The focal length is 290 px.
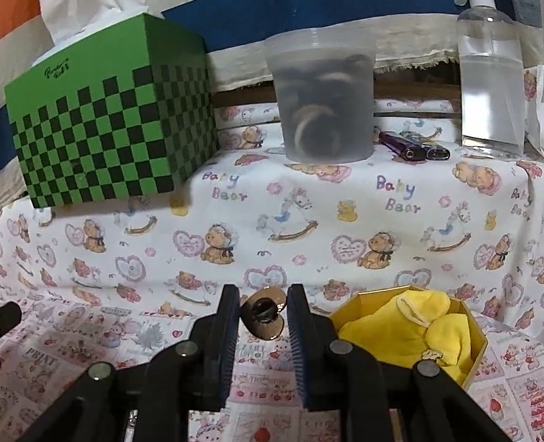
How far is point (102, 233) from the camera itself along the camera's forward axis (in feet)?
0.797

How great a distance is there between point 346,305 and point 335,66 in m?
0.183

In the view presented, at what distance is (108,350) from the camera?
227mm

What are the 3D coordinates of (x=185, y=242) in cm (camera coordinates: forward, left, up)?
(23.6, 7.2, -1.8)

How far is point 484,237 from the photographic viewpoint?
199 mm

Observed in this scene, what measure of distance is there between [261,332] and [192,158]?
0.549 feet

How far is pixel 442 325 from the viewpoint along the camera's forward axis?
179 millimetres

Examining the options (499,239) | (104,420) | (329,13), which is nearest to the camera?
(104,420)

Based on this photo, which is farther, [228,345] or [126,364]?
[126,364]

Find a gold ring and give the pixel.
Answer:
(265, 317)

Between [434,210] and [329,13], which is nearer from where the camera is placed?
[434,210]

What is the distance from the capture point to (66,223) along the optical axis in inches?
9.53

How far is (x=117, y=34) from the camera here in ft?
0.476

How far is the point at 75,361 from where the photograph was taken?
8.15 inches

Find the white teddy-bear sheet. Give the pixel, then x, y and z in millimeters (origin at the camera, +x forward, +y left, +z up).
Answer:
(396, 202), at (197, -91, 13)

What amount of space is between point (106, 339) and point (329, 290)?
22.5 cm

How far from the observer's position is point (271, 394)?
0.188m

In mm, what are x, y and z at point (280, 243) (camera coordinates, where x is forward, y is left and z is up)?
(229, -7, -18)

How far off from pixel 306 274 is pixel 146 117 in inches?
6.82

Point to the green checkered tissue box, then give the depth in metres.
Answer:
(114, 125), 0.176 metres
